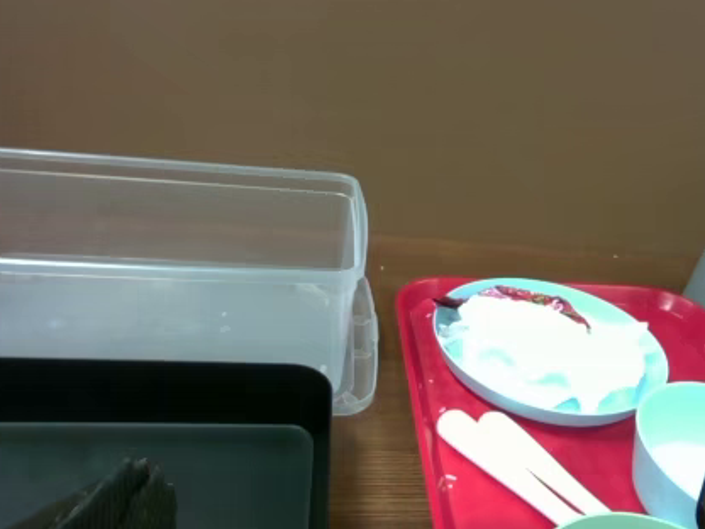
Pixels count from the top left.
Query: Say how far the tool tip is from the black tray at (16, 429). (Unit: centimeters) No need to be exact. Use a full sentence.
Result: Measured from the fingertips, the black tray at (16, 429) is 32 centimeters away.
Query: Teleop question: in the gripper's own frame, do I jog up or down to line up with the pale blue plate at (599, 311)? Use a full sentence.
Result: For pointing at the pale blue plate at (599, 311), the required vertical shift in the end effector's frame is down.
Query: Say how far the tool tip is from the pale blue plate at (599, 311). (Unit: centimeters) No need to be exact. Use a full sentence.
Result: Measured from the fingertips, the pale blue plate at (599, 311) is 42 centimeters away.
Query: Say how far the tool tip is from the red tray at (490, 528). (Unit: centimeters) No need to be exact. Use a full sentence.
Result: Measured from the fingertips, the red tray at (490, 528) is 22 centimeters away.
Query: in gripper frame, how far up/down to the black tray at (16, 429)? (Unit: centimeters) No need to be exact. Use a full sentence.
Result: For the arm to point straight at the black tray at (16, 429), its up/down shift in the gripper's own frame is 13 centimeters down.
